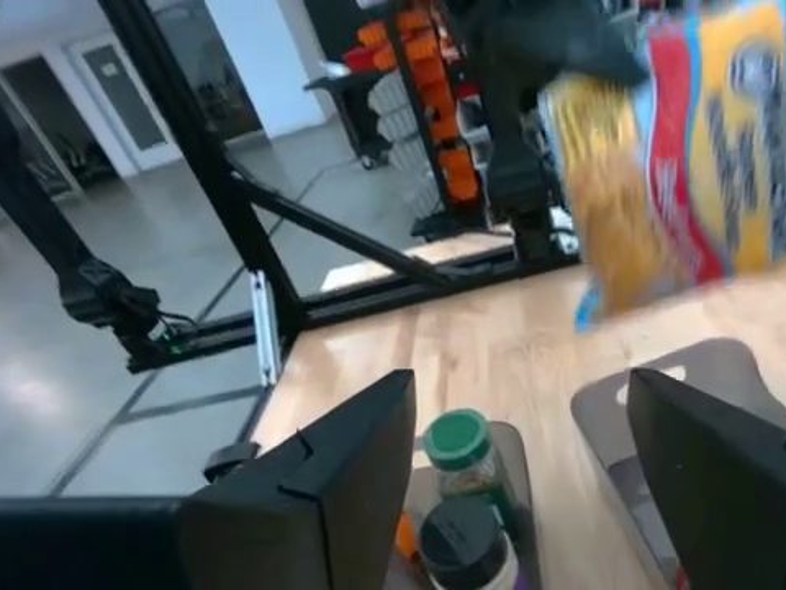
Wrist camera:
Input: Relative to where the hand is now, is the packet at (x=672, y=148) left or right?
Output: Right
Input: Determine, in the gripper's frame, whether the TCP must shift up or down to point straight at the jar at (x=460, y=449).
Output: Down
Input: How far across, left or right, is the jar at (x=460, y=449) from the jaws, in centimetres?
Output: Left 1.6 cm
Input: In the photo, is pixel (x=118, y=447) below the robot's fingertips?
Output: Yes
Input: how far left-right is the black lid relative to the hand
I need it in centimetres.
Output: Left 1.5 cm
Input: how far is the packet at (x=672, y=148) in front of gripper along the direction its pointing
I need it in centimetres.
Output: ~13.7 cm
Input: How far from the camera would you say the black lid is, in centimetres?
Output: ~28.1 cm
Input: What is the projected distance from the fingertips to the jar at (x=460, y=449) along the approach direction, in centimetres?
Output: ~18.4 cm
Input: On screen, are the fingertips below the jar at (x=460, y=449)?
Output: No
